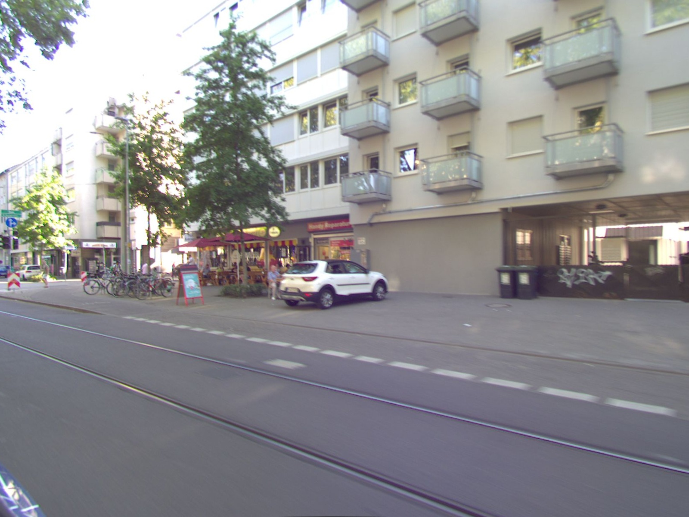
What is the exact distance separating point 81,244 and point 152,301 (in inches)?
1159

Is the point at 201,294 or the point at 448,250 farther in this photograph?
the point at 448,250

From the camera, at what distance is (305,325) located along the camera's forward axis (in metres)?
10.4

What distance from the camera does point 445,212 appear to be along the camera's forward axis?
16.2 metres

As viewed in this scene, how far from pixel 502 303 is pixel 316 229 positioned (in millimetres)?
10765

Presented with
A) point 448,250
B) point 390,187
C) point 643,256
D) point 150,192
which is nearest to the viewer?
point 643,256

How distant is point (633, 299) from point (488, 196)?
527cm

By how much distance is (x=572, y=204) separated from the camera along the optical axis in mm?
14393

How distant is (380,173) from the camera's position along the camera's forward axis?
18084mm

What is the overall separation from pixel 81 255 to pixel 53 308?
3142 cm

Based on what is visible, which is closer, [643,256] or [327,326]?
[327,326]

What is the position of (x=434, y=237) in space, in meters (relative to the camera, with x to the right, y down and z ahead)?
(3.51, -0.79, 16.75)

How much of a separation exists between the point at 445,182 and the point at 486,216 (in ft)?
6.13

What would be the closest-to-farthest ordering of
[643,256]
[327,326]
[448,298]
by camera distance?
[327,326] < [643,256] < [448,298]

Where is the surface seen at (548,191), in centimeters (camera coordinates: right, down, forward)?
(650, -205, 1379)

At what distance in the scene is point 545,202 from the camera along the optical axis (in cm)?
1388

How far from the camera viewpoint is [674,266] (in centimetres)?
1209

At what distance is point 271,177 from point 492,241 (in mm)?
8647

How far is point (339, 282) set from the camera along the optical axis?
1336cm

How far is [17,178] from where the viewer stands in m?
59.4

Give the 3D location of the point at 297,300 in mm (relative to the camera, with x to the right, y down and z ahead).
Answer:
(-1387, 1201, 12795)

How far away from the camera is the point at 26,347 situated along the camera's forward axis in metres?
7.89

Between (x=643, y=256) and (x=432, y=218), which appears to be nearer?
(x=643, y=256)
